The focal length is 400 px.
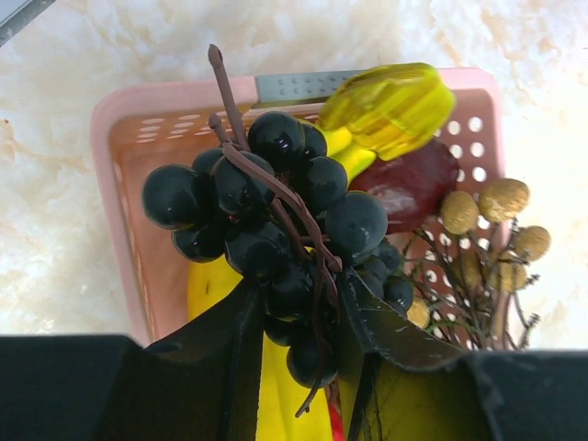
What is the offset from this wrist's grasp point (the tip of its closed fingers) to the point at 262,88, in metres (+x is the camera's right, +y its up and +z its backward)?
(-0.016, 0.074, -0.015)

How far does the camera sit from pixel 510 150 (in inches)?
13.68

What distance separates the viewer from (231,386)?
0.227 ft

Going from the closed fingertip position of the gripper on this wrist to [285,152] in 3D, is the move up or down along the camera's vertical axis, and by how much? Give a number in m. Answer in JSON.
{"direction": "up", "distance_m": 0.040}

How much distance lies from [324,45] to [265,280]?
0.662ft

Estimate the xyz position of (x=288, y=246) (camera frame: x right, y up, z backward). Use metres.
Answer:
(-0.001, -0.008, -0.116)

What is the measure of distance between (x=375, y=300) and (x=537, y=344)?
1.223ft

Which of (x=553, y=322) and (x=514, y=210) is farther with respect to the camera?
(x=553, y=322)

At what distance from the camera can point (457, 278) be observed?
0.231 m

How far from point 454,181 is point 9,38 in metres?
0.242

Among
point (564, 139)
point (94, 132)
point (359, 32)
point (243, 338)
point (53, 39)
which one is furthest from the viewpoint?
point (564, 139)

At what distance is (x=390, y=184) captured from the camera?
210 mm

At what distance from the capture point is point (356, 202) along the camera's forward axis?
0.386ft

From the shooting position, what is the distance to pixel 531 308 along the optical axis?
14.83 inches

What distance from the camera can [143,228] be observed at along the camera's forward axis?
8.86 inches

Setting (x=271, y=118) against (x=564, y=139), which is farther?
(x=564, y=139)

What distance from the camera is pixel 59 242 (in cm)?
21.1

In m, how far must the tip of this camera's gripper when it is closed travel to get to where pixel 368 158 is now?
0.070

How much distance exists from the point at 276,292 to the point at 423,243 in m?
0.161

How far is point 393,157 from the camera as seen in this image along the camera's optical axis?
0.624 feet

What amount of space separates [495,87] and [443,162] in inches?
2.08

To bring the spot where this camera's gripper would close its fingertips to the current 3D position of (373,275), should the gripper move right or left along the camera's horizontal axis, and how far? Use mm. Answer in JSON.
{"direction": "right", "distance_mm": 23}

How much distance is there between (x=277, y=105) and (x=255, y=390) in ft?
0.385

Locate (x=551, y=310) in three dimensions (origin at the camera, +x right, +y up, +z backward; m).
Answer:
(0.260, -0.091, -0.392)

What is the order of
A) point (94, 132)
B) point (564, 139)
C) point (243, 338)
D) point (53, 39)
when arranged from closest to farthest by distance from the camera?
point (243, 338)
point (94, 132)
point (53, 39)
point (564, 139)

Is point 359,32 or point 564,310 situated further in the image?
point 564,310

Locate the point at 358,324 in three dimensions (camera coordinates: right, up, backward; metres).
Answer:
(0.015, -0.023, -0.089)
